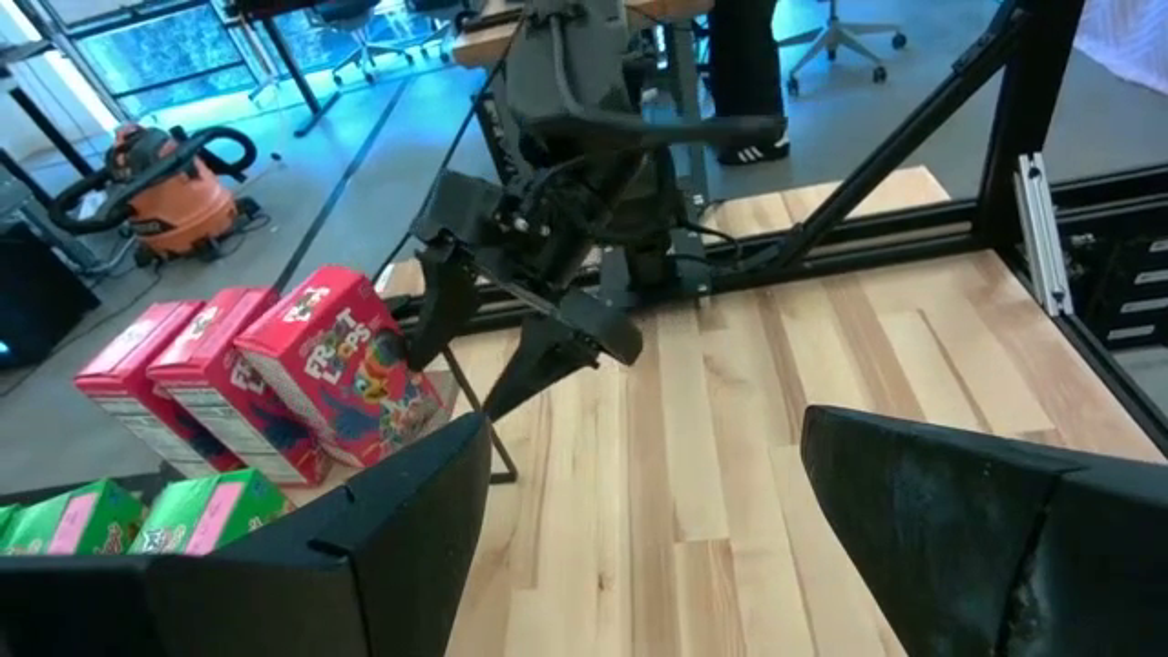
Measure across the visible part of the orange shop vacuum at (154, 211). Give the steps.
Actual size ≈ 69.3 cm
Opposite edges: (154, 128), (154, 261)
Size in the image = 261 − 128 = 133 px
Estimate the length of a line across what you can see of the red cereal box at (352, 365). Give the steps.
Actual size ≈ 8.1 cm
Opposite edges: (298, 411), (397, 328)
Size in the image = √((397 − 298)² + (411 − 328)²) = 129 px
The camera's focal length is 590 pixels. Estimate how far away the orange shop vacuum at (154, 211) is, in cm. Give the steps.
Depth = focal length × actual size / size in the image = 590 × 69.3 / 133 = 307.4 cm
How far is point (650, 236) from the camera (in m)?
0.63
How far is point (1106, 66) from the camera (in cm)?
258.0
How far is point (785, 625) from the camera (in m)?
0.41
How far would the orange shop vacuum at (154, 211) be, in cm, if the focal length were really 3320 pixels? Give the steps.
Depth = focal length × actual size / size in the image = 3320 × 69.3 / 133 = 1729.9 cm
